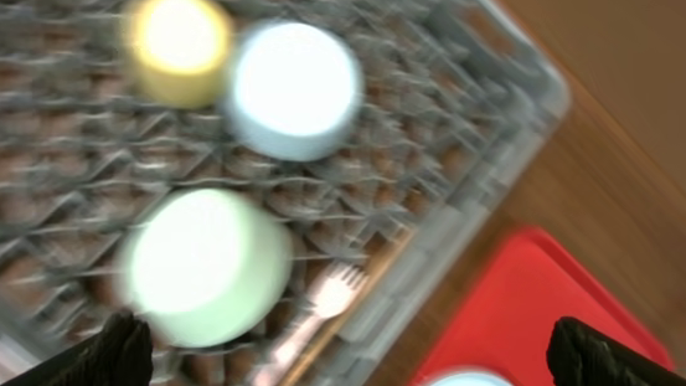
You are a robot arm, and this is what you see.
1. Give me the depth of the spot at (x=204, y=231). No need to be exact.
28 cm.
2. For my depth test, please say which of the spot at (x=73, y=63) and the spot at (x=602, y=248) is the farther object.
The spot at (x=602, y=248).
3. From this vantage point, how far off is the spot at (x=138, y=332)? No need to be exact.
9 cm.
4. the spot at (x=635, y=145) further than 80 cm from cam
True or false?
False.
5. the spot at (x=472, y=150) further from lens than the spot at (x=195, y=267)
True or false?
True.
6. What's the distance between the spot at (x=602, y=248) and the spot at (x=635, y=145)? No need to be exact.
16 cm.
